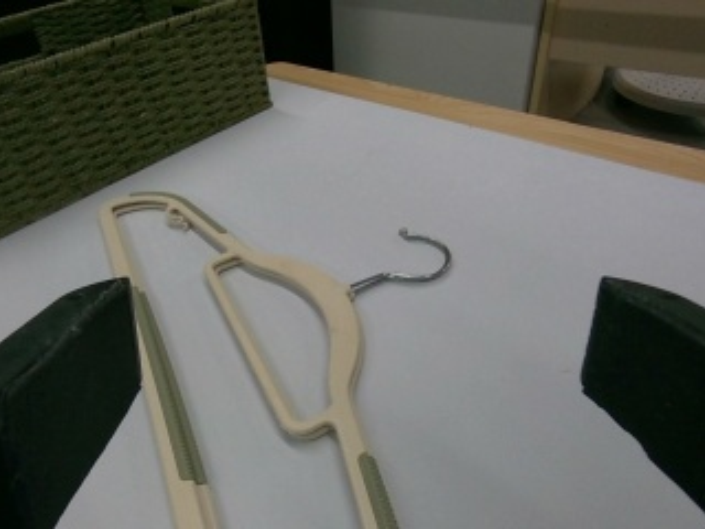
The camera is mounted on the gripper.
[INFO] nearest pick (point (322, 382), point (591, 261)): point (322, 382)
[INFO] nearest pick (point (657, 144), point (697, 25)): point (657, 144)
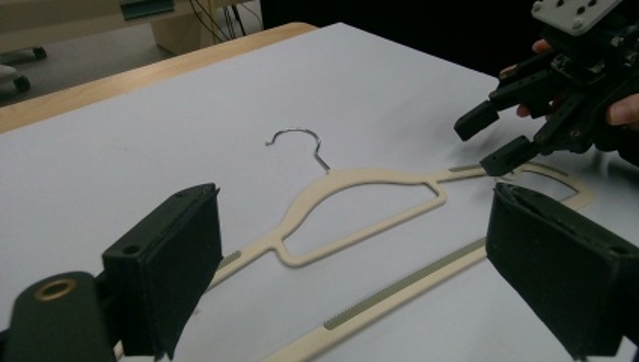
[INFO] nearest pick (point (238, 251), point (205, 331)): point (205, 331)
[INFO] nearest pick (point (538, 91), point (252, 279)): point (252, 279)
